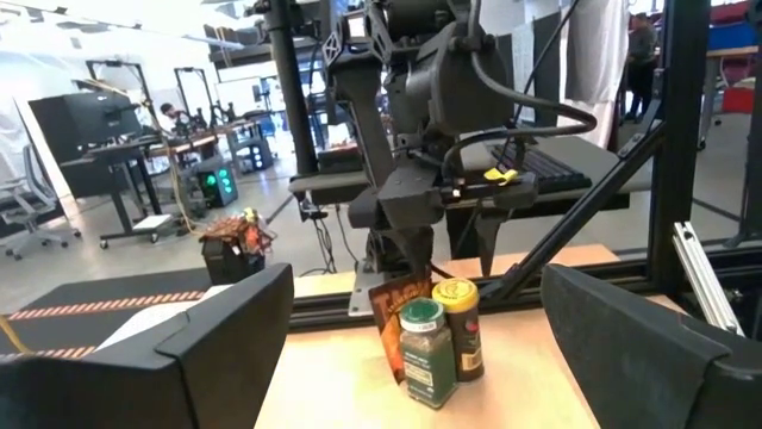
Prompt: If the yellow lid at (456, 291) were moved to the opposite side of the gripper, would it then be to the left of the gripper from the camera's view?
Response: yes

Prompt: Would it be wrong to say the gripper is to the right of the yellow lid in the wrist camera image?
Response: yes

